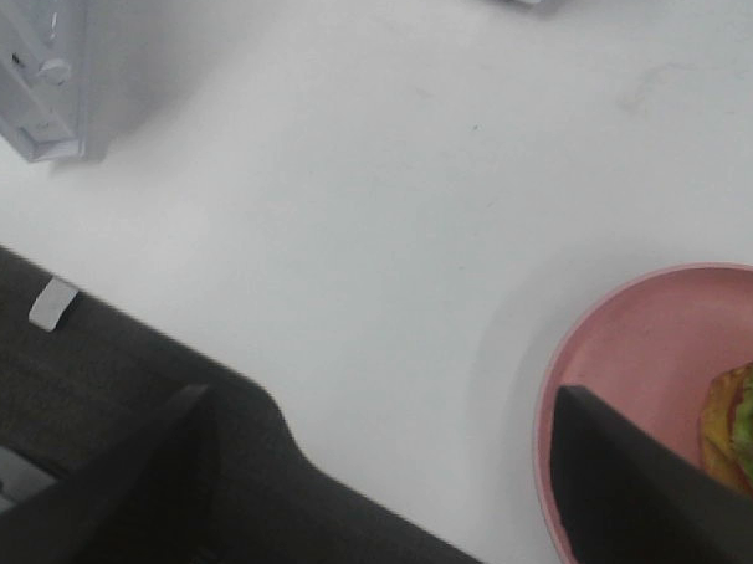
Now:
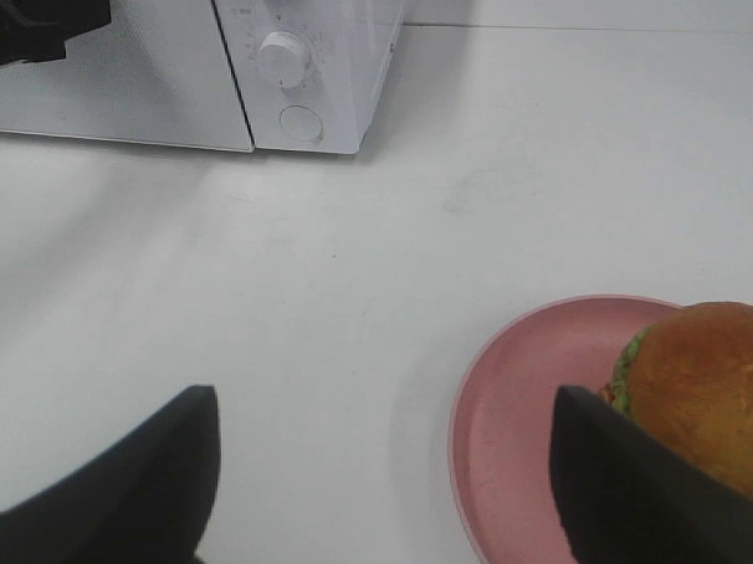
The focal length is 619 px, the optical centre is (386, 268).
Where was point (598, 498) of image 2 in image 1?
on the gripper
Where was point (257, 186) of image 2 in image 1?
[413, 16]
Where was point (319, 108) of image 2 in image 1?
out of view
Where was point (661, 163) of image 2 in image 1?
out of view
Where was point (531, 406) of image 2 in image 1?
[639, 361]
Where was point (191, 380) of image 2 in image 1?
[302, 222]
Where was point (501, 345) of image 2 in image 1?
[631, 292]
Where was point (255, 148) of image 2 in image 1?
out of view
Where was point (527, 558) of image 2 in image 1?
hidden
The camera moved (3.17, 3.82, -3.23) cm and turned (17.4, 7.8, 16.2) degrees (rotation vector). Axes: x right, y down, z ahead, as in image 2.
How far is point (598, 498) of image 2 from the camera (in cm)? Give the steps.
In image 1: it moves with the camera, so can't triangulate
Depth by eye ≈ 10.0 cm
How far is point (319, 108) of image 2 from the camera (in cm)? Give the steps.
In image 1: out of view, so can't triangulate
Depth by eye ≈ 49.7 cm
